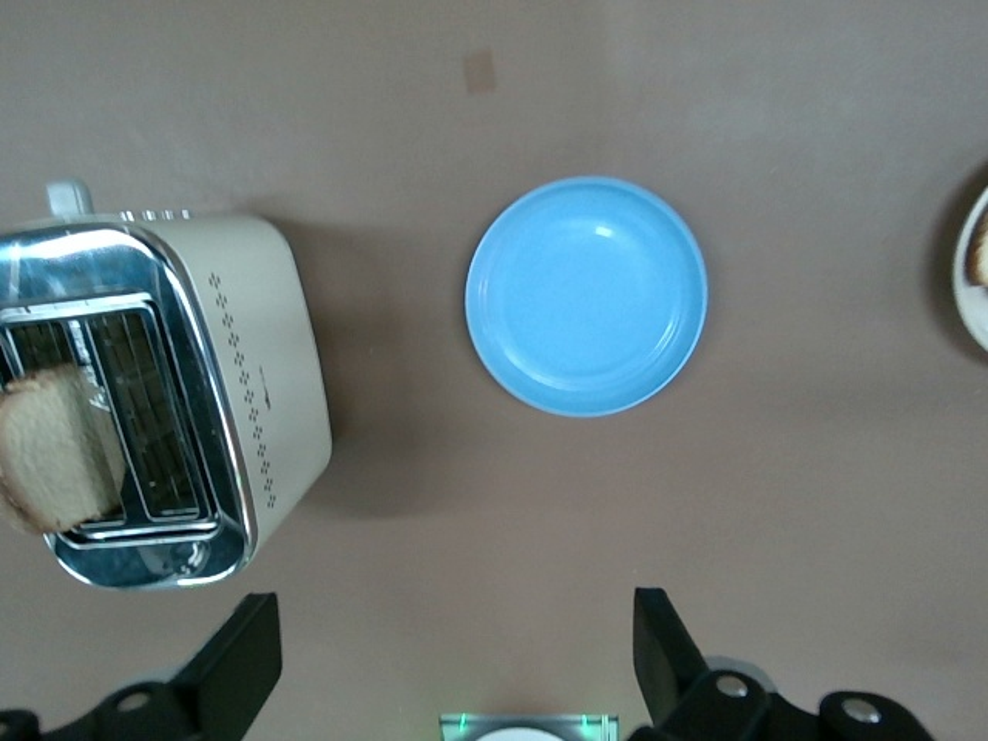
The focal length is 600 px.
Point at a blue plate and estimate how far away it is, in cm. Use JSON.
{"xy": [588, 274], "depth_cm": 50.5}
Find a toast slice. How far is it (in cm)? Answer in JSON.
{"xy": [64, 466], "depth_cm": 37.5}
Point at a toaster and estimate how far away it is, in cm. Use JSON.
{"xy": [176, 307], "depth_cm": 35.6}
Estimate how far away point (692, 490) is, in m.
0.564
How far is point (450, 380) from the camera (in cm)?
54.8
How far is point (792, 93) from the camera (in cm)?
46.5
